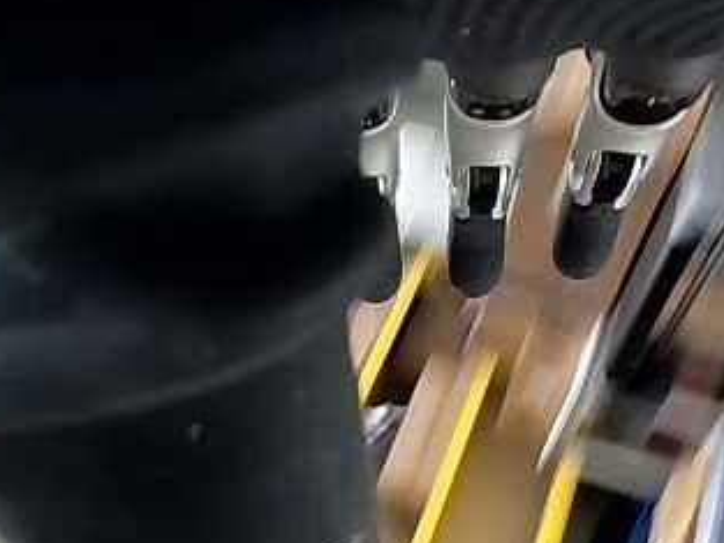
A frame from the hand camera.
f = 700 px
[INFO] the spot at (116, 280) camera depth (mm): 65
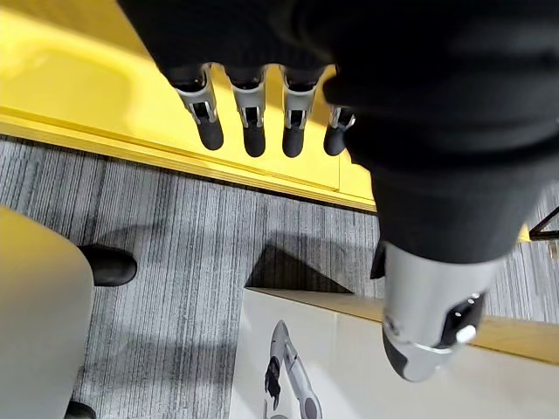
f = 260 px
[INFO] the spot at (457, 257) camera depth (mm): 83
